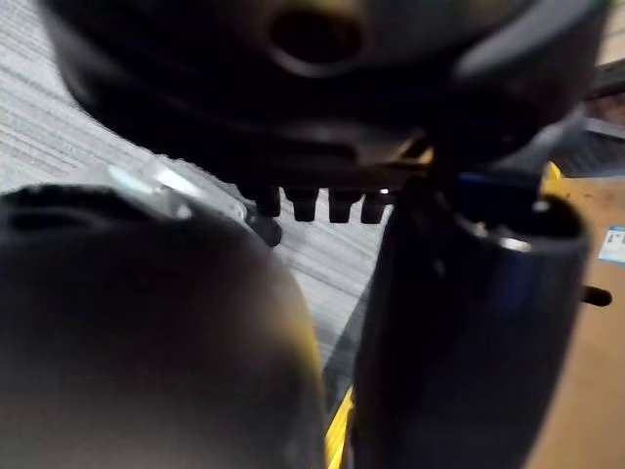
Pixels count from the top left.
1. What is the direct line distance between point (141,287) and point (262,317) (centimeters)? Answer in JSON.
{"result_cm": 6.0}
2. Which has the lower depth value, point (89,119) or point (262,317)? Answer in JSON.
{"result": "point (262,317)"}
3. How far into the scene is point (281,225), counting from the camera (centimeters)? Answer in JSON.
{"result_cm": 63.6}
4. depth check: point (200,226) beyond point (141,287)? Answer in JSON.
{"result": true}
5. need distance point (281,225) to point (89,119)
Report lengths in centimeters. Answer in JSON.
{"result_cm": 37.7}
